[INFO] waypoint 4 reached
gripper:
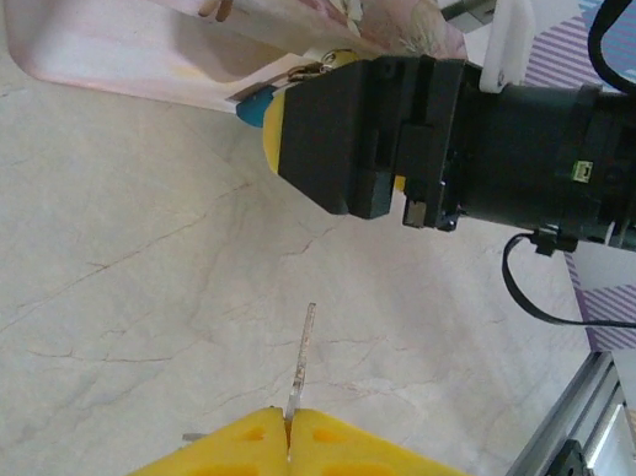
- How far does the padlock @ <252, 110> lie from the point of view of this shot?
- roughly 25.4 centimetres
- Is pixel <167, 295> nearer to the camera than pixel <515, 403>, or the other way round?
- pixel <167, 295>
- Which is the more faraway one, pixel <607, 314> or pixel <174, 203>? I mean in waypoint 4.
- pixel <607, 314>
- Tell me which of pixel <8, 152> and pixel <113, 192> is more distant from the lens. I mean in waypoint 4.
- pixel <113, 192>
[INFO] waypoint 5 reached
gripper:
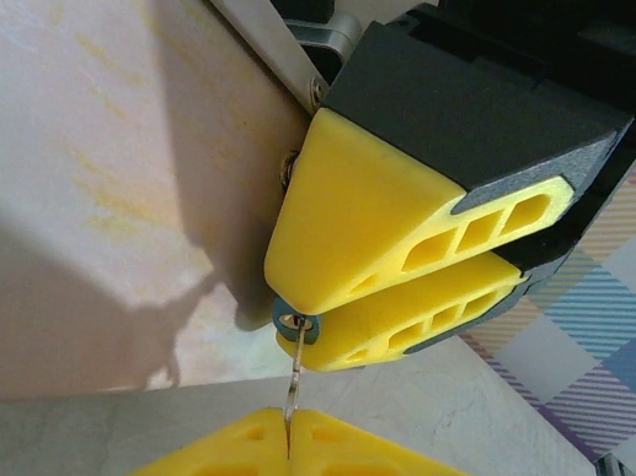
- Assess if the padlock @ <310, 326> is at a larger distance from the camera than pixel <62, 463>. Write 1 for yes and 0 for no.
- 0
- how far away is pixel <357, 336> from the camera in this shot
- roughly 11.1 centimetres
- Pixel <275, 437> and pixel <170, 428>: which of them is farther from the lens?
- pixel <170, 428>
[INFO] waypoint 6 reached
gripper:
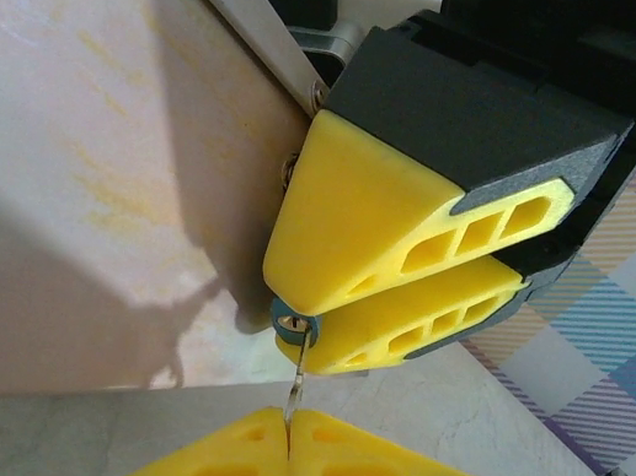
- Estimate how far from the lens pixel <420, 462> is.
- roughly 7.1 centimetres
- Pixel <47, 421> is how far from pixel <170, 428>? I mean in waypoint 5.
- roughly 6.3 centimetres
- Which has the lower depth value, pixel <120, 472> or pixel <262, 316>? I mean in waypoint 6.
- pixel <262, 316>
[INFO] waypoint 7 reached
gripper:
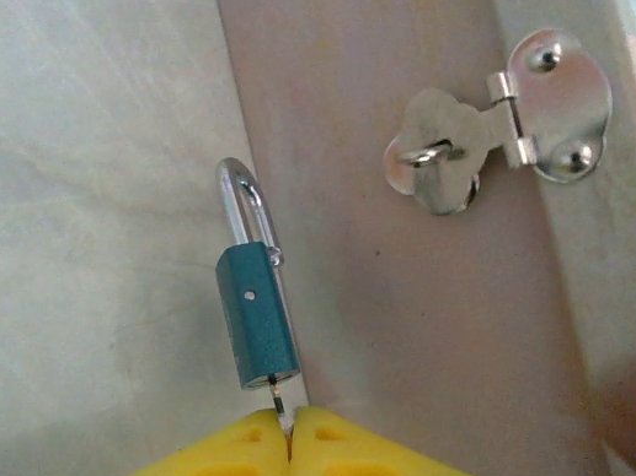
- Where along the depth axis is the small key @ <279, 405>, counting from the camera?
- roughly 8.5 centimetres
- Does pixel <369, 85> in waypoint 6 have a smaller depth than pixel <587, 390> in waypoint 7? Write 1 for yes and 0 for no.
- 0
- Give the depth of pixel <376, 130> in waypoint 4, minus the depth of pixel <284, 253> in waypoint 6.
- 8.6 centimetres
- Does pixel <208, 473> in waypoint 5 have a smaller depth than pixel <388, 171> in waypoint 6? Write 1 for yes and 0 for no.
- 1
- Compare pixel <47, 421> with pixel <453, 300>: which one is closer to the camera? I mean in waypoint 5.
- pixel <453, 300>
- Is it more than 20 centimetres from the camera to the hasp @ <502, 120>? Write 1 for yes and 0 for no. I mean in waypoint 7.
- 0
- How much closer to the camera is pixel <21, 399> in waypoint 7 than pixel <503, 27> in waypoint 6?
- 3.8 centimetres
